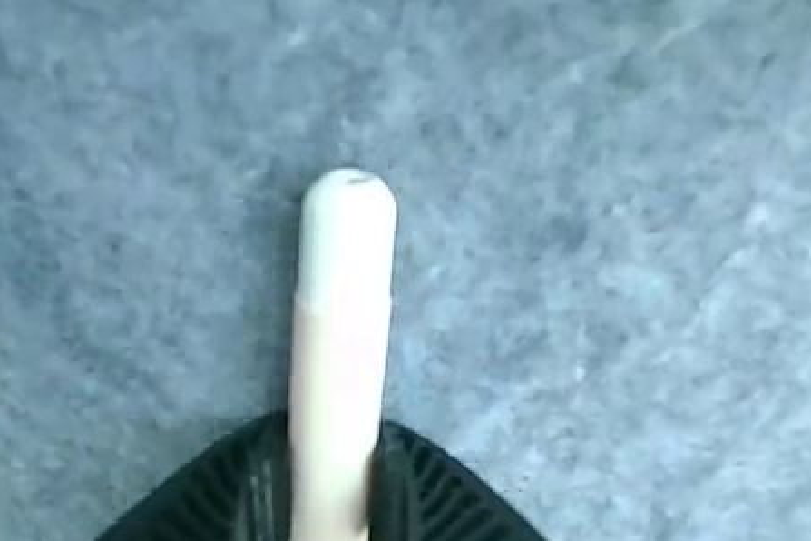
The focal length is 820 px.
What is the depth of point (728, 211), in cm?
10.1
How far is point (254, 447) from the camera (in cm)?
11.0
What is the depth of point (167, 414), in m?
0.12
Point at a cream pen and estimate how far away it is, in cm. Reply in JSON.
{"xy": [345, 271], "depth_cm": 10.3}
